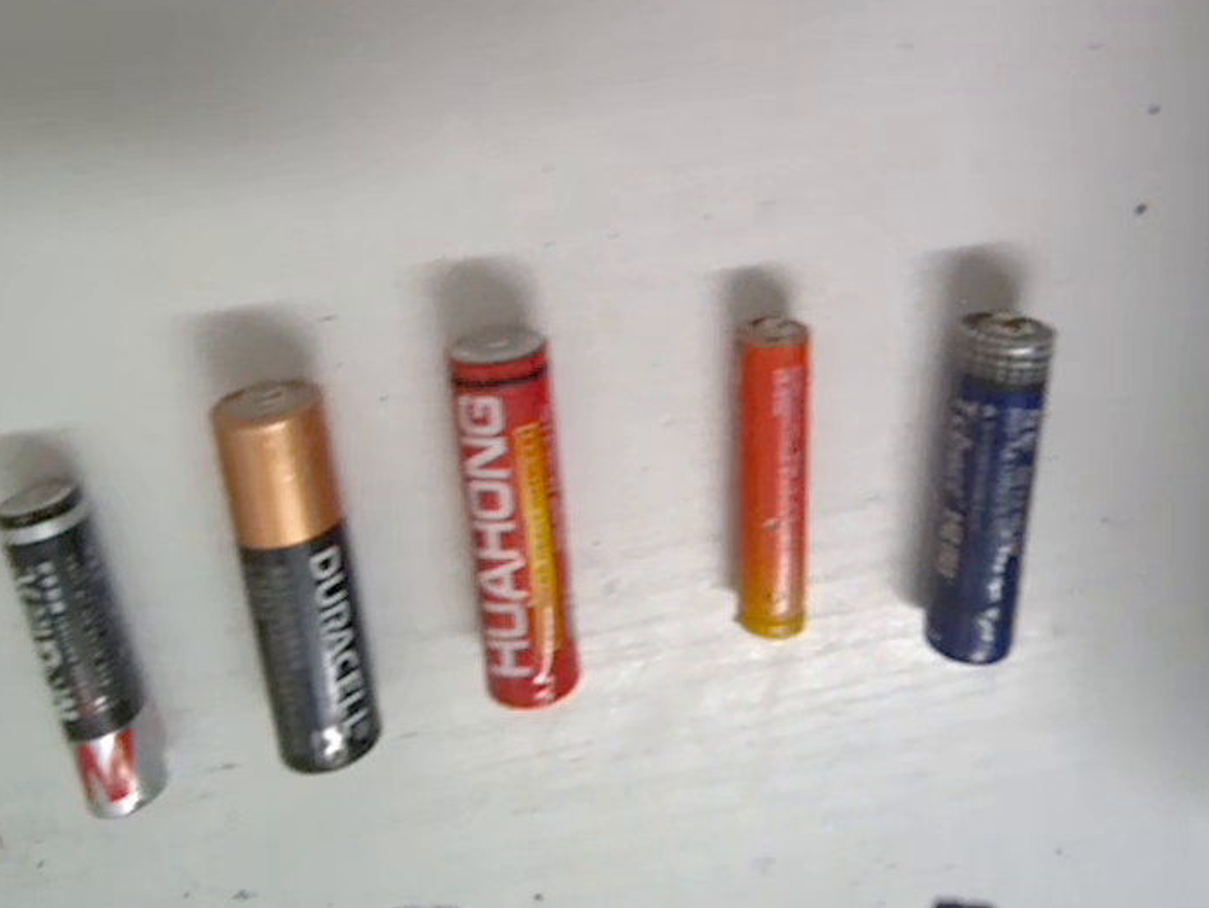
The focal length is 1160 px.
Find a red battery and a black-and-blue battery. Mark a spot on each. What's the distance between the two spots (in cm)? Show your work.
Red battery: pixel (497, 361), depth ~ 14.4 cm
Black-and-blue battery: pixel (1002, 354), depth ~ 15.7 cm
Difference in the image plane ~ 6.6 cm
Depth difference = 15.7 - 14.4 = 1.3 cm
Total distance = sqrt(difference in the image plane**2 + depth difference**2) = sqrt(6.6**2 + 1.3**2) = 6.7 cm
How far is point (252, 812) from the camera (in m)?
0.167
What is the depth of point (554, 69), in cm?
14.7
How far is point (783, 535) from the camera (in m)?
0.160
